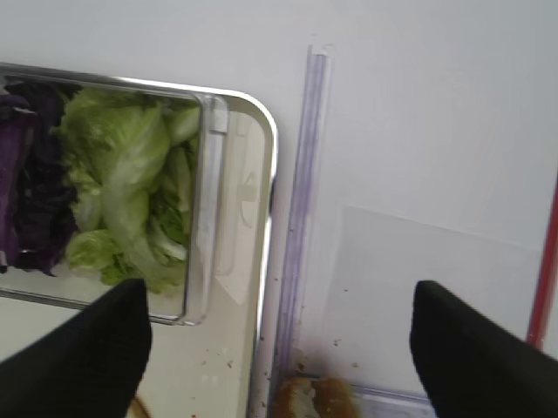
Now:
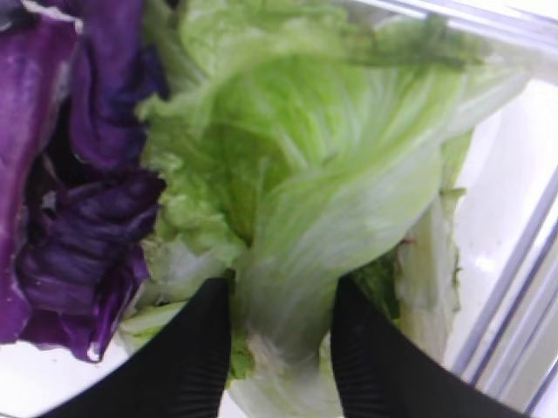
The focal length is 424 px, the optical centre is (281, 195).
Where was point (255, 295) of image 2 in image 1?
[109, 206]
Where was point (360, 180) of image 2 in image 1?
[132, 147]
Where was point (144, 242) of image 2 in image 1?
[71, 205]
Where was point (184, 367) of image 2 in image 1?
on the gripper
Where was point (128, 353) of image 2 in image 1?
[69, 266]
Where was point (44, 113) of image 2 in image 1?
[23, 149]
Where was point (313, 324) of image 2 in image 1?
[136, 216]
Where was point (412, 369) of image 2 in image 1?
on the gripper
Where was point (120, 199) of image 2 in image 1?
[57, 183]
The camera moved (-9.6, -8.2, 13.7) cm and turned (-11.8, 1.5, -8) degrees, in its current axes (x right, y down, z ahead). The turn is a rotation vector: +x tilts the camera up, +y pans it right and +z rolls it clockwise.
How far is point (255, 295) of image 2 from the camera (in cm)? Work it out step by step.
Same point in image 1: (109, 206)
Lens distortion: small
Corrected for the turn = (109, 206) rotated by (11.8, -1.5, 8) degrees = (98, 92)
Disparity in y = 92 - 295 = -203 px
Pixels from centre = 92 - 195 = -103 px
Depth = (focal length * move down - pixels from centre * move ahead) / disparity = (424 * (-8.2) - (-103) * 13.7) / (-203) = (-3476.8 - (-1411.1)) / (-203) = -2065.7 / (-203) = 10.2 cm
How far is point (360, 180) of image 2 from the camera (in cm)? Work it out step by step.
Same point in image 1: (132, 147)
Lens distortion: small
Corrected for the turn = (132, 147) rotated by (11.8, -1.5, 8) degrees = (126, 32)
Disparity in x = 126 - 360 = -234 px
Pixels from centre = 126 - 281 = -155 px
Depth = (focal length * move right - pixels from centre * move ahead) / disparity = (424 * (-9.6) - (-155) * 13.7) / (-234) = (-4070.4 - (-2123.5)) / (-234) = -1946.9 / (-234) = 8.3 cm
